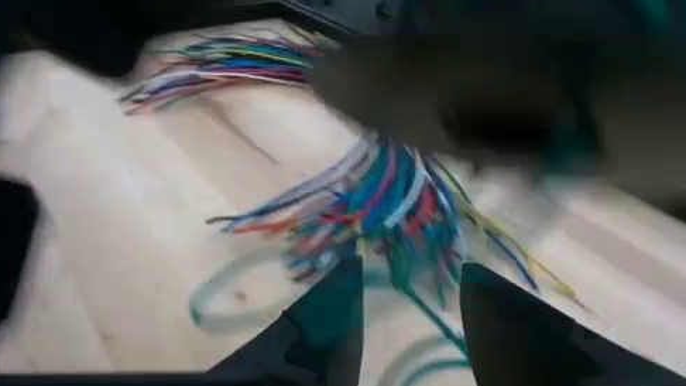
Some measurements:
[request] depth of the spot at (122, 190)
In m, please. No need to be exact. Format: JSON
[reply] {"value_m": 0.28}
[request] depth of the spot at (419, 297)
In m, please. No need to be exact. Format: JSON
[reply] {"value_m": 0.22}
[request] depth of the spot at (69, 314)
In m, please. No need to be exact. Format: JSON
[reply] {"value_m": 0.21}
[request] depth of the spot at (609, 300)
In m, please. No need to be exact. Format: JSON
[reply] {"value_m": 0.22}
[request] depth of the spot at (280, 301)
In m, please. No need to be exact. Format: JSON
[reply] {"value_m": 0.22}
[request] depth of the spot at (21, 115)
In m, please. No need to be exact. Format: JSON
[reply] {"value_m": 0.35}
